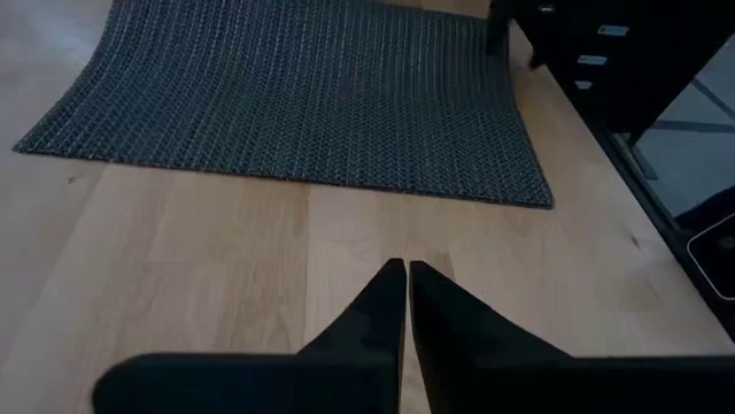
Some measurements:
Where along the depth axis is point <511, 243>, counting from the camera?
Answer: 24.0cm
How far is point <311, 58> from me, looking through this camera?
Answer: 35.0cm
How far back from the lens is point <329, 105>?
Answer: 30.9cm
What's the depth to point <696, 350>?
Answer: 20.9cm
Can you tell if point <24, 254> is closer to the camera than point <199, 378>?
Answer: nope
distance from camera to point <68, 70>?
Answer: 29.5cm
